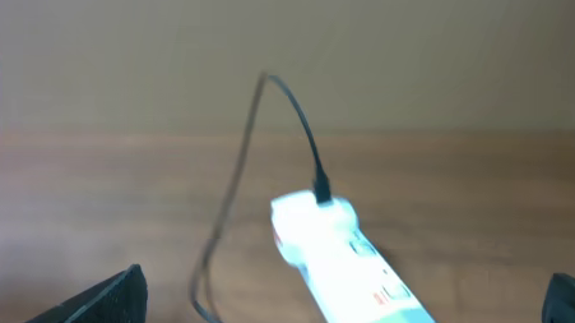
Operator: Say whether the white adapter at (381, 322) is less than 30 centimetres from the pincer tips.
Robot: yes
